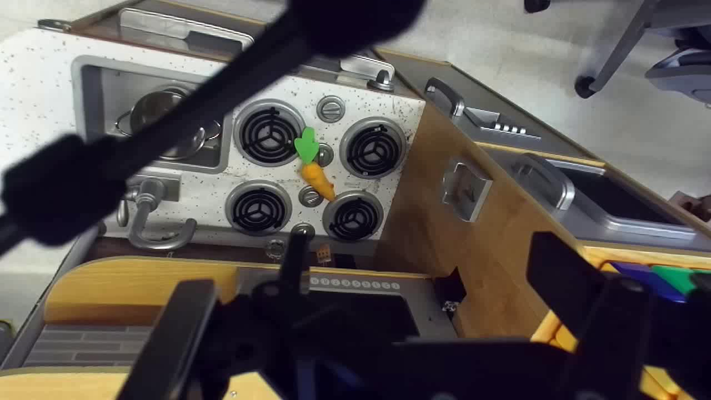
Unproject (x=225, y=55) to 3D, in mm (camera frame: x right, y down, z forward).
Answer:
(-227, -255, 713)

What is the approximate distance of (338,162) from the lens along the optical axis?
0.794 meters

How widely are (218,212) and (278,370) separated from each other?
0.766 m

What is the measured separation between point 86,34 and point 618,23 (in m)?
1.416

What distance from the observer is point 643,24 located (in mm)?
1235

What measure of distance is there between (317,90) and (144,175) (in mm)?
356

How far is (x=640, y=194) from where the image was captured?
534mm

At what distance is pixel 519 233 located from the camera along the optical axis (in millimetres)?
475

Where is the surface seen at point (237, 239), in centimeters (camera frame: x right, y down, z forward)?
(-24.8, 8.2, 85.7)

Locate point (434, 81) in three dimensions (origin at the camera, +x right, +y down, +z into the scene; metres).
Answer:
(0.157, -0.236, 0.809)

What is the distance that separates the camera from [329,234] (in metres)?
0.878

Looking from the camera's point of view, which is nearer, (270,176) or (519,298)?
(519,298)

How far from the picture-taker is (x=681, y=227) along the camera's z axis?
1.512 feet

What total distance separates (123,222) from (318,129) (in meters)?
0.401

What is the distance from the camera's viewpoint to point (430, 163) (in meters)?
0.714

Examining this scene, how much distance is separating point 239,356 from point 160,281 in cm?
55.0

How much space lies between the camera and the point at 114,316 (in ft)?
1.966

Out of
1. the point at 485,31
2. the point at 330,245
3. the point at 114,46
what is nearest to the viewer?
the point at 114,46

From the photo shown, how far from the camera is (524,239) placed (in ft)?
1.528

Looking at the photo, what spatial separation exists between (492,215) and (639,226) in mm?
156

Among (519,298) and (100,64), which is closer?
(519,298)

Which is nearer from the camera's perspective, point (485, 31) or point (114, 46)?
point (114, 46)

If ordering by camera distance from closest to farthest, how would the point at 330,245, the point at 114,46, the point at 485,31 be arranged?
1. the point at 114,46
2. the point at 330,245
3. the point at 485,31
